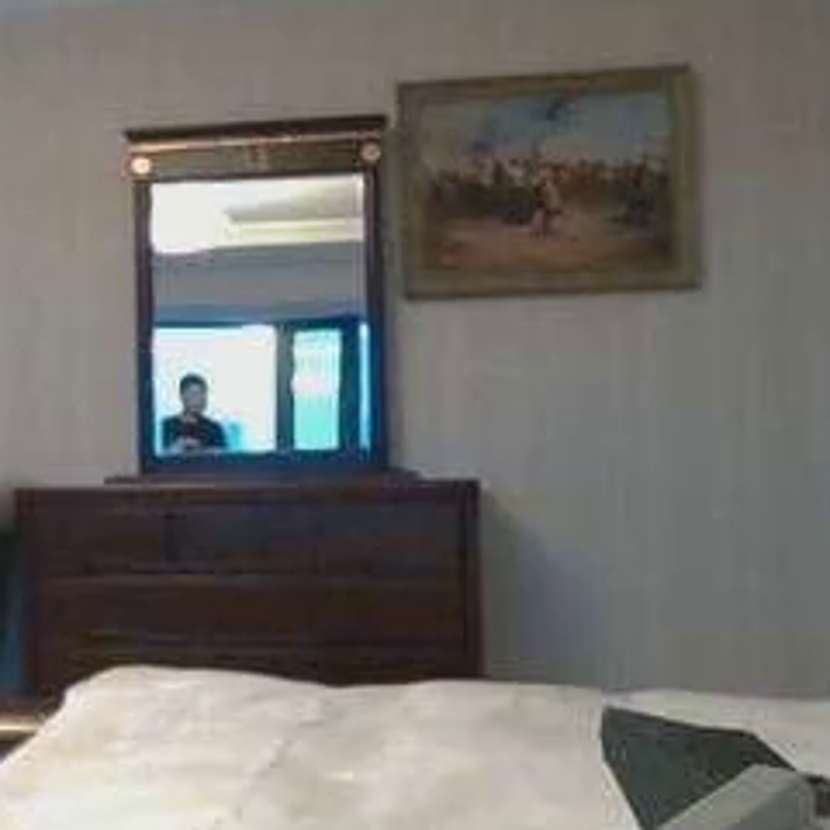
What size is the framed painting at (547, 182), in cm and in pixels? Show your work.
Real size ≈ 78.4 cm
Edges: (403, 188), (697, 176)
Apparent size = √((697 - 403)² + (188 - 176)²) = 294 px
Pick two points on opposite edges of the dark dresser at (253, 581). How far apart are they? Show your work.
Real size ≈ 111.0 cm
Edges: (24, 589), (477, 574)
Apparent size = √((477 - 24)² + (589 - 574)²) = 453 px
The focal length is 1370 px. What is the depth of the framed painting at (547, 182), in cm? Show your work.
Depth = focal length · real size / apparent size = 1370 · 78.4 / 294 = 365.3 cm
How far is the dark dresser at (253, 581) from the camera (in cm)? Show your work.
Depth = focal length · real size / apparent size = 1370 · 111.0 / 453 = 335.7 cm
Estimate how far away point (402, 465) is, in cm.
374.0
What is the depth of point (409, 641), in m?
3.250
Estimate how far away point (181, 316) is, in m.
3.816
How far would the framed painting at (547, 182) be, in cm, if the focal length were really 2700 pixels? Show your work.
Depth = focal length · real size / apparent size = 2700 · 78.4 / 294 = 720.0 cm
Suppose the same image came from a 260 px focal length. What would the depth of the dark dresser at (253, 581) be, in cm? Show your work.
Depth = focal length · real size / apparent size = 260 · 111.0 / 453 = 63.7 cm
